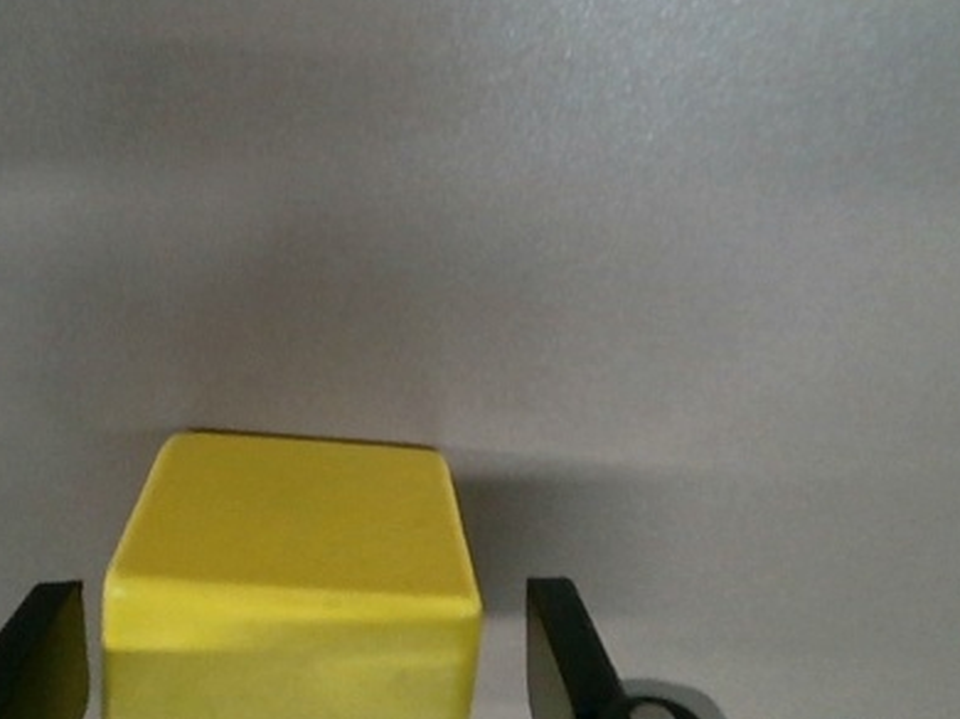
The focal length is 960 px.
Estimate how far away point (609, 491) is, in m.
0.171
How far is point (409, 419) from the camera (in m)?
0.167
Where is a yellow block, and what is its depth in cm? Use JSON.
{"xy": [294, 609], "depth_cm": 12.4}
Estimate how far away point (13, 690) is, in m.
0.124
